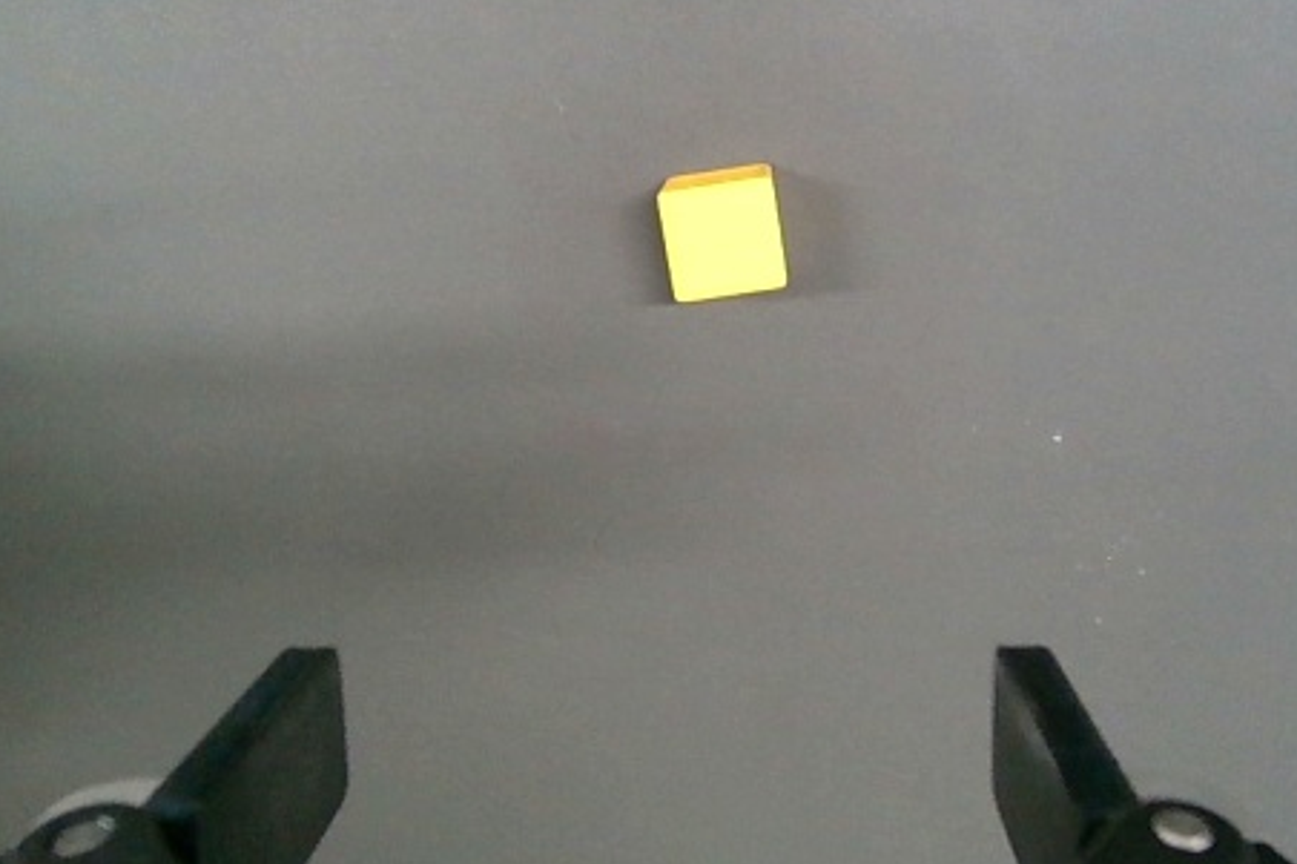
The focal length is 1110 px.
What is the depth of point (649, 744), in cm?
59.8
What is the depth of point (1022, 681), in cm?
13.7
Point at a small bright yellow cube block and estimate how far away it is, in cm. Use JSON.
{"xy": [721, 219], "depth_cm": 48.3}
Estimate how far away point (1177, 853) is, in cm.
10.0
